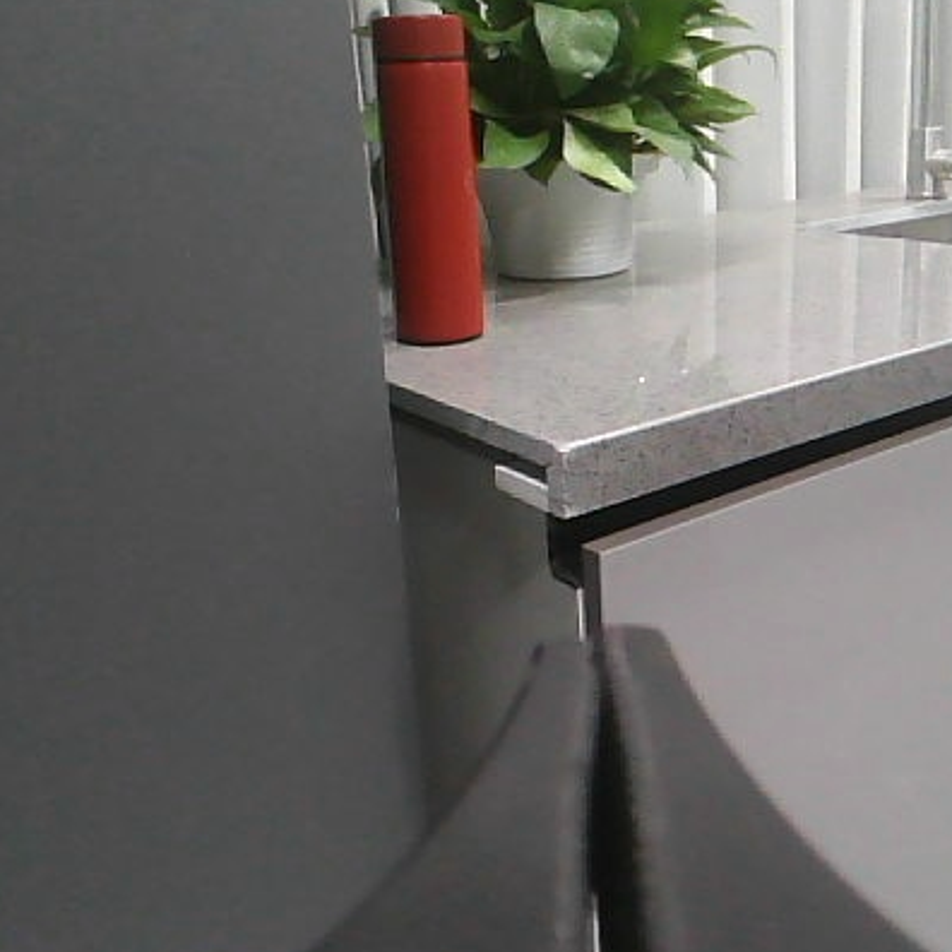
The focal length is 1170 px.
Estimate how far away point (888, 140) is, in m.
1.73
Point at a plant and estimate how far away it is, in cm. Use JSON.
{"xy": [568, 42], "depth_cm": 103.0}
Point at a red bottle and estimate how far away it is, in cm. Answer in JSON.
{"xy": [426, 179], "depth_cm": 88.4}
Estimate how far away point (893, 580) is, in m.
0.88
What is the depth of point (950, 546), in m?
0.92
